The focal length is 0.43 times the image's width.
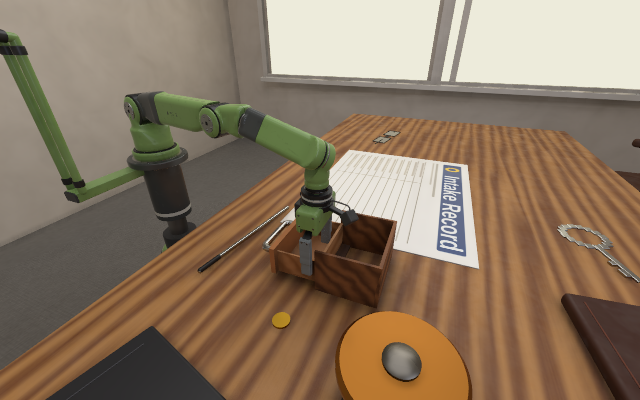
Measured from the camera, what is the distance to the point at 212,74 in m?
3.513

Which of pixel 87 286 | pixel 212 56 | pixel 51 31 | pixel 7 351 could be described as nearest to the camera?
pixel 7 351

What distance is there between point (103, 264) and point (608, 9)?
425.7cm

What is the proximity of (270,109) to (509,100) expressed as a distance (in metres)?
2.801

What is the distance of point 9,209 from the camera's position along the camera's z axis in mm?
2004

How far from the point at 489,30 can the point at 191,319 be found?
334.4cm

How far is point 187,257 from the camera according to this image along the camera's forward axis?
0.742 m

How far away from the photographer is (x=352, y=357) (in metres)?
0.407

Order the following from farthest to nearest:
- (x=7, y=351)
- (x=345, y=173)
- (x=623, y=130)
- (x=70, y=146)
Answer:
(x=623, y=130) > (x=70, y=146) > (x=7, y=351) > (x=345, y=173)

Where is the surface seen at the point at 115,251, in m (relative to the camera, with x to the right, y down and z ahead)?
(-1.389, 0.350, 1.950)

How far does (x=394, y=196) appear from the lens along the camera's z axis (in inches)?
40.24

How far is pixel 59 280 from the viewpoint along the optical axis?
1.714 meters

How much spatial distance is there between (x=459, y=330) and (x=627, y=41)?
3322mm

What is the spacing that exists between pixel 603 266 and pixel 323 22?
3341 millimetres

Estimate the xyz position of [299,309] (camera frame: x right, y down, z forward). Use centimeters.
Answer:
(-4.3, 22.8, 59.7)

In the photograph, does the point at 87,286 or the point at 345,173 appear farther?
the point at 87,286

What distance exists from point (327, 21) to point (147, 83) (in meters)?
1.982

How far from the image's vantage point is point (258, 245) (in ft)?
2.574

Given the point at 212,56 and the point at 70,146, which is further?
the point at 212,56

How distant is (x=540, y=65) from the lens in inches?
104.79

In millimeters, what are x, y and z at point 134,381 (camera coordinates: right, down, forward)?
(-296, 289, 458)

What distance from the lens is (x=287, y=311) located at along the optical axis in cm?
59.3
